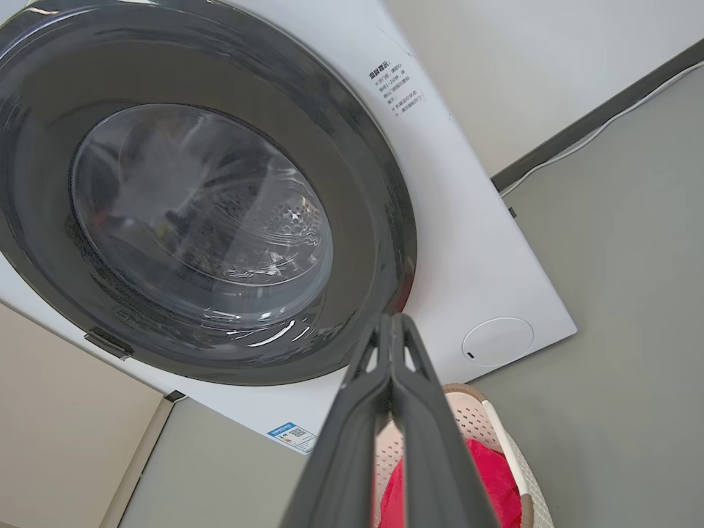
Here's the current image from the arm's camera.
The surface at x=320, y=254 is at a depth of 43.0cm.
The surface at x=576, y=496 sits 39.7cm from the camera.
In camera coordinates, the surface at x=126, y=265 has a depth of 48.2cm.
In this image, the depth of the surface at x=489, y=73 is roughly 68.2cm.
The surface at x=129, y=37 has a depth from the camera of 27.9cm.
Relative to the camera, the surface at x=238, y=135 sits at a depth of 36.4cm.
